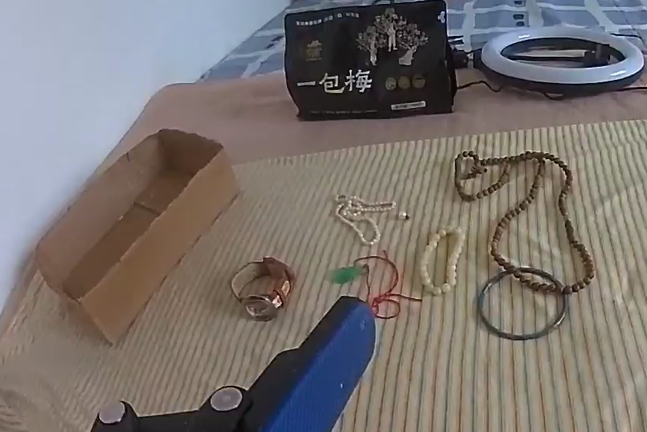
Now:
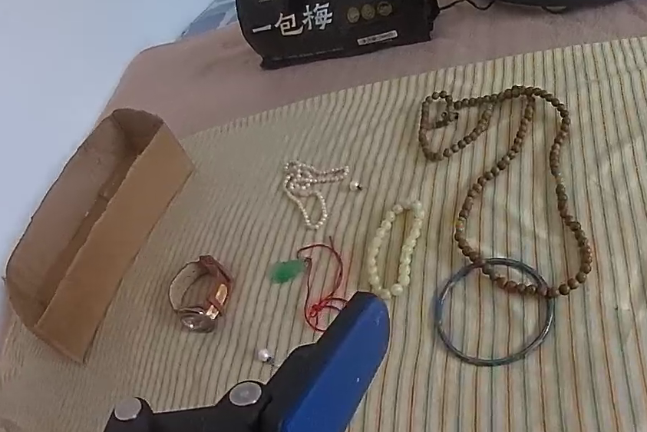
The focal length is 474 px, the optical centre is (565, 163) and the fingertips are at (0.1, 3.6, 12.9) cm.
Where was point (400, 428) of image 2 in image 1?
[452, 386]
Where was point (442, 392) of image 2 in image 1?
[486, 359]
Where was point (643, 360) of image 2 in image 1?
[635, 334]
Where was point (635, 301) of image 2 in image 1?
[626, 297]
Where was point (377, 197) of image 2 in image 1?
[423, 224]
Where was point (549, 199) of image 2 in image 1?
[560, 230]
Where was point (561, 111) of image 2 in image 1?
[565, 171]
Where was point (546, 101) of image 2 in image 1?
[554, 163]
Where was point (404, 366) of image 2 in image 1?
[454, 342]
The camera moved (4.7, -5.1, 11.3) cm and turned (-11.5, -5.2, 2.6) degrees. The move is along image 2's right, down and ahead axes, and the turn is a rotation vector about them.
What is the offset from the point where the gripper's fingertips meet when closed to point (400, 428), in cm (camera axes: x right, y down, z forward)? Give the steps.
Match in image 1: (452, 386)
Lens distortion: too large to triangulate
Depth by eye ~ 22.1 cm
Right of the camera ~ -9.2 cm
Down from the camera ~ 14.6 cm
Offset = (right, down, depth) - fingertips = (-9.2, 14.6, 22.1) - (0.1, 3.6, 12.9) = (-9.3, 11.0, 9.2) cm
Is that point where the fingertips would close? no
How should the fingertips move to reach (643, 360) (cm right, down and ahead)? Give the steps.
Match in image 1: (635, 334)
Lens distortion: large, but it mostly cancels out here
Without the rotation = (635, 334) rotated by (11.5, 5.2, -2.6) degrees = (681, 230)
Disparity in y = 230 - 360 = -130 px
Pixels from centre = 230 - 163 = 67 px
Depth = (focal length * move down - pixels from centre * move ahead) / disparity = (474 * (-5.1) - 67 * 11.3) / (-130) = (-2417.4 - 757.1) / (-130) = -3174.5 / (-130) = 24.4 cm
Right of the camera ~ 4.3 cm
Down from the camera ~ 10.9 cm
Offset = (right, down, depth) - fingertips = (4.3, 10.9, 24.4) - (0.1, 3.6, 12.9) = (4.2, 7.3, 11.5) cm
Is that point where the fingertips would close? no
